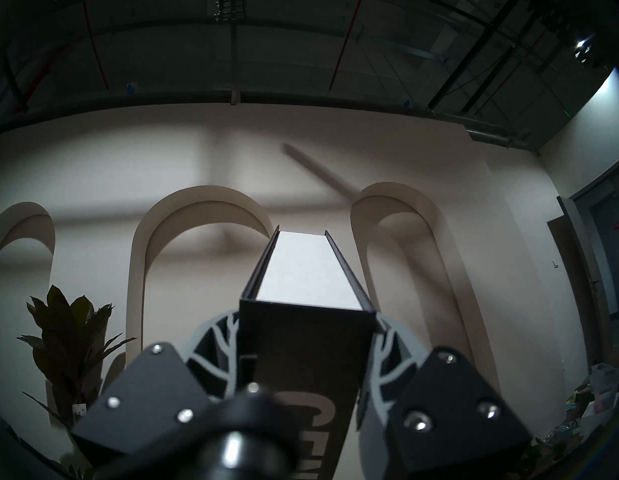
the spot at pixel [297, 119] range from camera:
1.88 m
proximity winner the spot at pixel [164, 309] vs the spot at pixel [301, 100]:
The spot at pixel [164, 309]
far object the spot at pixel [291, 34] vs the spot at pixel [161, 334]:
The spot at pixel [291, 34]
farther from camera (the spot at pixel [156, 76] vs the spot at pixel [422, 226]):
The spot at pixel [156, 76]
